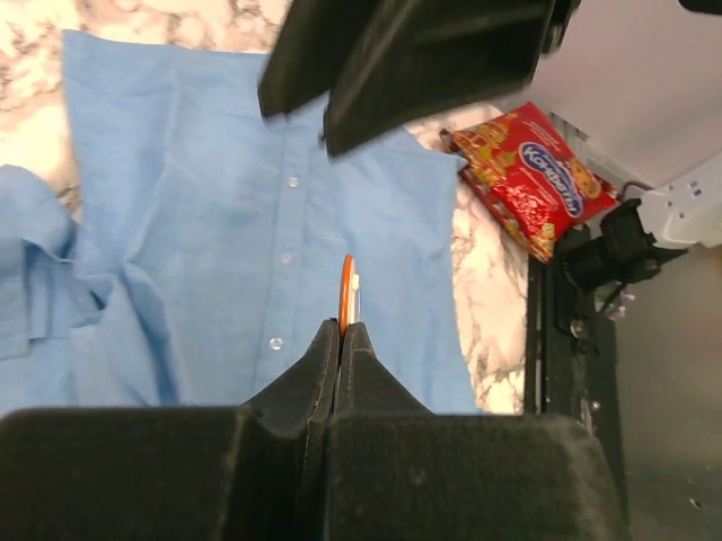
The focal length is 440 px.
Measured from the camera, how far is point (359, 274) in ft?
1.49

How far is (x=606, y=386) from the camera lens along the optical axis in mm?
575

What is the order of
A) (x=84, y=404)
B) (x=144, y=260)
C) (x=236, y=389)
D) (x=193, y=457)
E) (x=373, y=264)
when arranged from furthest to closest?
1. (x=373, y=264)
2. (x=236, y=389)
3. (x=144, y=260)
4. (x=84, y=404)
5. (x=193, y=457)

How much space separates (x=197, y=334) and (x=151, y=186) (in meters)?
0.13

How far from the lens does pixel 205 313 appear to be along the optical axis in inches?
14.49

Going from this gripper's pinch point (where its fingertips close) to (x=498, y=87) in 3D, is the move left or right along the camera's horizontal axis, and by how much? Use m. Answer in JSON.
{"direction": "right", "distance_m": 0.050}

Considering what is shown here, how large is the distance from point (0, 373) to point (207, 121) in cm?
28.1

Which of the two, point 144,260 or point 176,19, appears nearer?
point 144,260

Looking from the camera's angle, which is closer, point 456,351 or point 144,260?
point 144,260

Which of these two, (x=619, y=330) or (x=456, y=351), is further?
(x=619, y=330)

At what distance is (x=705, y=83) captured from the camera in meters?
0.67

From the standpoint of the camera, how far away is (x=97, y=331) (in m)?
0.26

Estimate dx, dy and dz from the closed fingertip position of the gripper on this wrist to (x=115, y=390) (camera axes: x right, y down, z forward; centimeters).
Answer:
(-13.8, 4.8, 10.5)

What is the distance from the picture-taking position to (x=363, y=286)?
452 mm

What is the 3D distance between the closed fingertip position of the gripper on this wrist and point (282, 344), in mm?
260

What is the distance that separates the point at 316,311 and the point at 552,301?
337 mm

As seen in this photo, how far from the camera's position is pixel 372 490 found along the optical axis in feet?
0.10

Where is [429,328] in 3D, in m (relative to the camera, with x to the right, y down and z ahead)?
(0.069, 0.056, 0.471)

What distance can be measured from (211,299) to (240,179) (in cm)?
13.2

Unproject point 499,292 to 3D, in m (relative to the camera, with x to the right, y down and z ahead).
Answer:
(0.170, 0.021, 0.554)

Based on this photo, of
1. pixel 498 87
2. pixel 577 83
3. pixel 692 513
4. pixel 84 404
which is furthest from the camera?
pixel 577 83

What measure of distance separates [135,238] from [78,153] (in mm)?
115

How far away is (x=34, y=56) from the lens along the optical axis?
0.40 m

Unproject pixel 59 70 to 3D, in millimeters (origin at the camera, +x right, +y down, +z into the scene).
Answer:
(-281, -190, 403)

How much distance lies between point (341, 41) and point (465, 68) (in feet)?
0.13

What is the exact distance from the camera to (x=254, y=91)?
0.49 meters

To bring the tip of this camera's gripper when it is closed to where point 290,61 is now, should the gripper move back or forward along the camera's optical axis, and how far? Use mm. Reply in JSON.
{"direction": "back", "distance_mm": 24}
